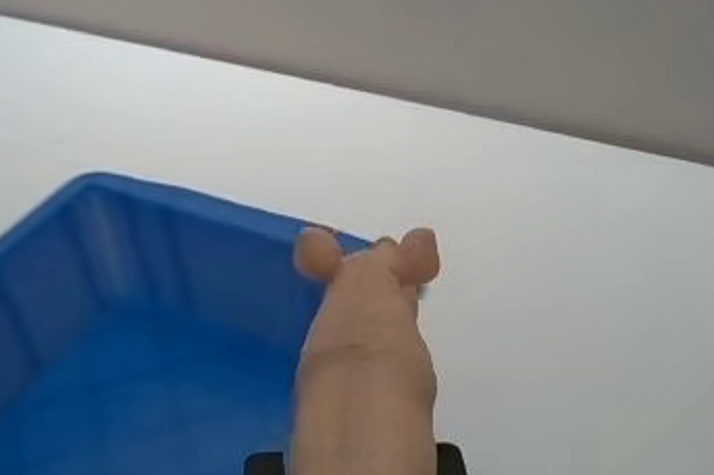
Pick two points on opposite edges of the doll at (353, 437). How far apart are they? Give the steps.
Actual size ≈ 2.7 cm
Edge pixels: (292, 437), (434, 437)
Size in the image = 434 − 292 = 142 px
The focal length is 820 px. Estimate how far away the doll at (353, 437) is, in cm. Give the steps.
Depth = focal length × actual size ÷ size in the image = 820 × 2.7 ÷ 142 = 15.6 cm
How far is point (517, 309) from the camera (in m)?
0.407
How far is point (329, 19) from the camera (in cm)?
57.4
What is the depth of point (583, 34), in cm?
49.3
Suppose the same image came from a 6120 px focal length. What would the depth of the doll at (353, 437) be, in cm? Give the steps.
Depth = focal length × actual size ÷ size in the image = 6120 × 2.7 ÷ 142 = 116.4 cm
